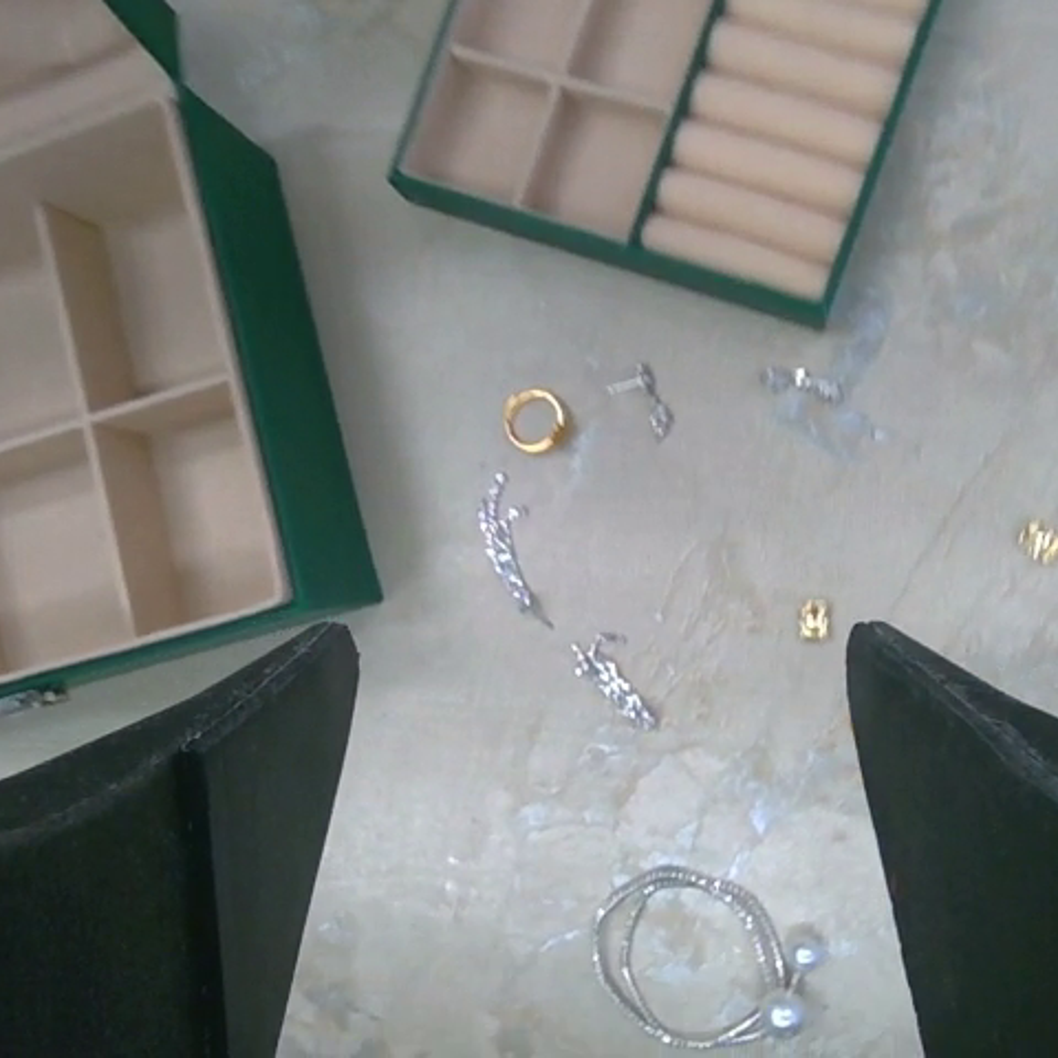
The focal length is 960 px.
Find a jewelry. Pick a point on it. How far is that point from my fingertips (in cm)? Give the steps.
Where the fingertips would meet: pixel (598, 642), depth ≈ 15.0 cm
Jewelry: pixel (774, 1019), depth ≈ 31.8 cm
Ahead = object depth - fingertip depth = 31.8 - 15.0 = 16.8 cm
Right of the fingertips ≈ 5.7 cm
Down from the fingertips ≈ 14.3 cm
Distance = √(ahead² + right² + down²) = √(16.8² + 5.7² + 14.3²) = 22.8 cm
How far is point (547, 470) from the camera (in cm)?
33.5
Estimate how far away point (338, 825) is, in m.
0.34
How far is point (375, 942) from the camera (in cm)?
34.2
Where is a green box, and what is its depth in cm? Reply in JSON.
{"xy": [560, 76], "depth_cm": 32.7}
